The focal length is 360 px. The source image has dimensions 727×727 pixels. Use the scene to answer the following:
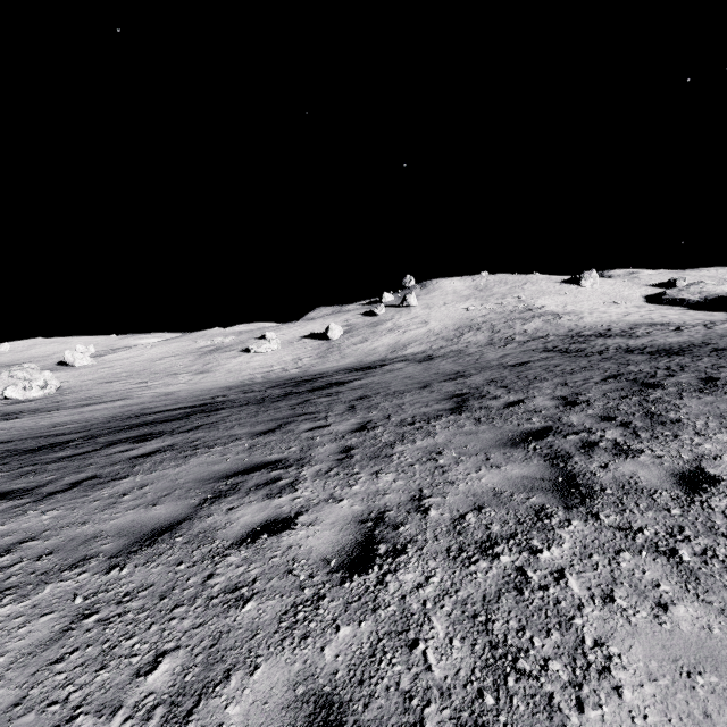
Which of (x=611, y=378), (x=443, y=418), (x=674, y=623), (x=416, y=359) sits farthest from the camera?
(x=416, y=359)

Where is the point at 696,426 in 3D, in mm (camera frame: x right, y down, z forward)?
(4478, 847, 4883)

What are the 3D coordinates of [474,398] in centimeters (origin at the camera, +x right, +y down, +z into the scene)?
(268, 84, 879)

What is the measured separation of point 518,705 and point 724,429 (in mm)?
4978

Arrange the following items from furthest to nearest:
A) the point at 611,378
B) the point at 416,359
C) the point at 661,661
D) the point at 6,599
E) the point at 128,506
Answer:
the point at 416,359
the point at 611,378
the point at 128,506
the point at 6,599
the point at 661,661

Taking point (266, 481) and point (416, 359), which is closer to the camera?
point (266, 481)

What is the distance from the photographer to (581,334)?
89.2 feet

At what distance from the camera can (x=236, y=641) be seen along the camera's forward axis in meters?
2.20

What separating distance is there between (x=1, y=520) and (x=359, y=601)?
4.79 meters

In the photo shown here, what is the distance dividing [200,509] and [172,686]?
2276 mm

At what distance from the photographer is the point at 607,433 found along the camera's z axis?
5.03 m

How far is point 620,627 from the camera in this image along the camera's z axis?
6.60ft

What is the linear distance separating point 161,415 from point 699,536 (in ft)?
48.9

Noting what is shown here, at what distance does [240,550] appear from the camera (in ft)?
10.4

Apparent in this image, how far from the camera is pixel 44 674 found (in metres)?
2.10

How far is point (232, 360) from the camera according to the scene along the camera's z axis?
42.4m

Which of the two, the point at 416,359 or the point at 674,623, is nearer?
the point at 674,623

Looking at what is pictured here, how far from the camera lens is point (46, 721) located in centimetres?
182

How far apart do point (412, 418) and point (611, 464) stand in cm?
378

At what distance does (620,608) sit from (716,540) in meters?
1.16

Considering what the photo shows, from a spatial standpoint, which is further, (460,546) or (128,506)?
(128,506)

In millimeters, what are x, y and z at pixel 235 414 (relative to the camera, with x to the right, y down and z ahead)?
(-3966, 1569, 11281)

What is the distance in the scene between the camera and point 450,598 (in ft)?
7.79
